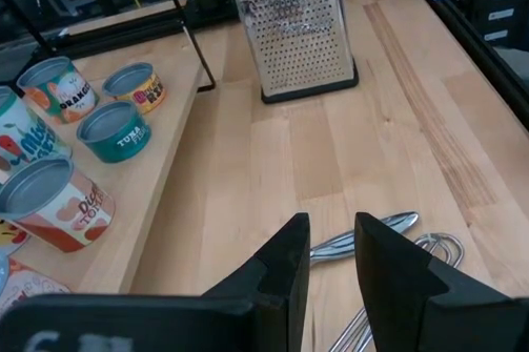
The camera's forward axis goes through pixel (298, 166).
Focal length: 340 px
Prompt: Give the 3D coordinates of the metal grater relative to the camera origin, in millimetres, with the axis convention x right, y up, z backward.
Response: (-10, 173, -359)

